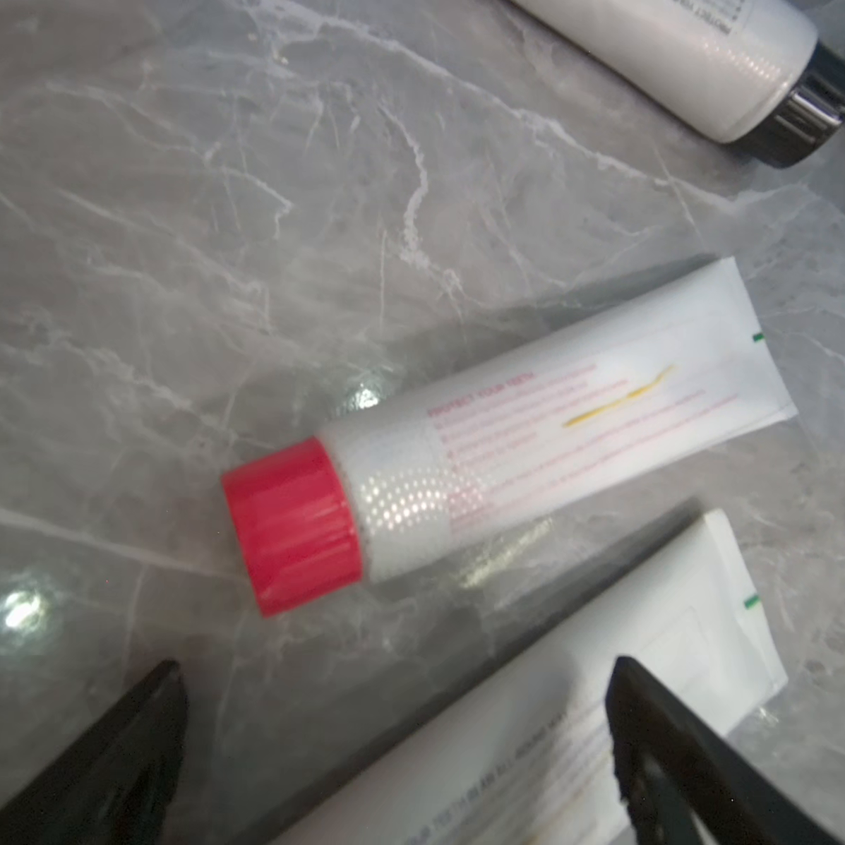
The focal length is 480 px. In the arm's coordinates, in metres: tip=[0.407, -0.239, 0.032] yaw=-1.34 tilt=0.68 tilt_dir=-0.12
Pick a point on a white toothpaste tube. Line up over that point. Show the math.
White toothpaste tube: pixel (502, 774)
Going straight down, the gripper lands at: (383, 659)
Offset right in the image ≈ 0.021 m
Offset up in the image ≈ -0.018 m
Image right, in the arm's axes = (cos(yaw), sin(yaw)) = (cos(-1.34), sin(-1.34)) = (0.229, -0.973)
Image up, in the arm's axes = (-sin(yaw), cos(yaw)) = (0.973, 0.229)
Move = offset right * image right + offset up * image up = 0.021 * (0.229, -0.973) + (-0.018) * (0.973, 0.229) = (-0.013, -0.025) m
New position = tip + move = (0.407, -0.239) + (-0.013, -0.025) = (0.394, -0.264) m
Length of the move = sqrt((-0.013)^2 + (-0.025)^2) = 0.028 m
Lined up to begin with (within 0.02 m)? 0.028 >= 0.02, so no
